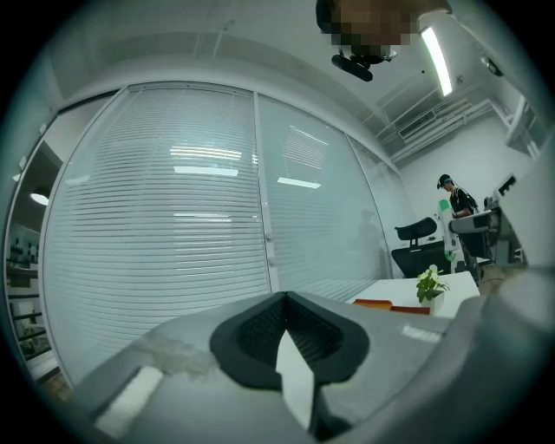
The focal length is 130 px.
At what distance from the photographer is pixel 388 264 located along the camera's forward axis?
0.909 meters

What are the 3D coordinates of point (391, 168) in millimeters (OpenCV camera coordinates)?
(2079, -994, 1871)

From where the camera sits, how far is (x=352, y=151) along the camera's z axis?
3.806 ft

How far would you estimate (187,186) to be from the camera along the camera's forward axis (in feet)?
1.471

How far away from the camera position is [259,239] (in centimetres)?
51.1

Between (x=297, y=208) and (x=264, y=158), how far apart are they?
0.313m

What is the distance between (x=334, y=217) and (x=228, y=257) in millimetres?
597

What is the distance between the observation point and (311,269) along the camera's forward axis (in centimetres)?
56.8

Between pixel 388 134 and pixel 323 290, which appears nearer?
pixel 323 290

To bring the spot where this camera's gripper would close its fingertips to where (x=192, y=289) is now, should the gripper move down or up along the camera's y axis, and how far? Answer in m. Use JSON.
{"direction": "down", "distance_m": 0.170}

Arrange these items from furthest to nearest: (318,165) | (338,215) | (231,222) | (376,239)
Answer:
(376,239) > (318,165) > (338,215) > (231,222)

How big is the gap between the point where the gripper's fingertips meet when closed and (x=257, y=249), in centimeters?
40.0

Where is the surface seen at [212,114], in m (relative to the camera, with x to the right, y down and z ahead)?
(-0.389, -0.638, 0.597)

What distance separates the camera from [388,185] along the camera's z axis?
143.6cm

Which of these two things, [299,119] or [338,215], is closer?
[338,215]

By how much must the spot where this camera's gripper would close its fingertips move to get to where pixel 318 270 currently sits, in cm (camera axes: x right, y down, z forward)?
(18.0, 17.6, 47.2)

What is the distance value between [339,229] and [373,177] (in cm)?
102.7

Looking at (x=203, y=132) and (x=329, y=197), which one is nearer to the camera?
(x=203, y=132)

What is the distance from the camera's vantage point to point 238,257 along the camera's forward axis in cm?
45.8

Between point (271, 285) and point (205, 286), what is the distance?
9.36 inches

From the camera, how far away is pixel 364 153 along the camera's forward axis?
4.473 ft

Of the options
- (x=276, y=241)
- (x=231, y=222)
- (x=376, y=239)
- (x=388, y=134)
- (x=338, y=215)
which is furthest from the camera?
(x=388, y=134)

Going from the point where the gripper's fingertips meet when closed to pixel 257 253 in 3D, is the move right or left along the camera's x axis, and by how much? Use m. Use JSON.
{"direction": "left", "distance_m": 0.091}

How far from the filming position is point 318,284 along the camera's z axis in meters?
0.561

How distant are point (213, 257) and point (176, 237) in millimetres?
151

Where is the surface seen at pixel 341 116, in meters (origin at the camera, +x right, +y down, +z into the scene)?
(0.891, -1.512, 1.460)

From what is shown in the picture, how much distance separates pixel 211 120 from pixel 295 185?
607 millimetres
